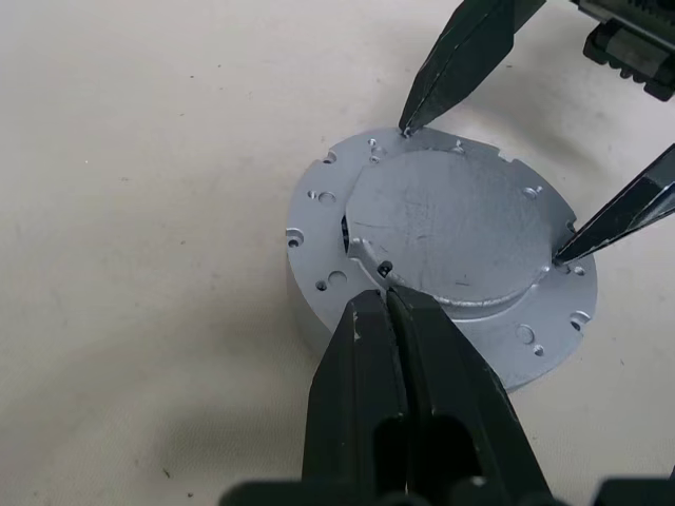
Query: Is the motor housing located at (302, 310) less than 50mm out from the lens?
Result: No
Query: I need to know: is the lid located at (454, 227) over 83mm from the camera?
Result: Yes
Query: Please compare the spot at pixel (351, 91) and the spot at pixel (543, 206) and say which is nearer to the camera.
Result: spot at pixel (543, 206)
Query: Along the viewing direction, how far away is the spot at pixel (199, 269) (mm)?
Result: 132
Query: From this vantage point, how far off is the spot at pixel (300, 298) (mm)?
Result: 110
Query: What's nearer the camera in this picture, the spot at pixel (68, 368) or the spot at pixel (267, 73)?
Result: spot at pixel (68, 368)
Query: depth of the spot at pixel (160, 277)
[mm]
Result: 129
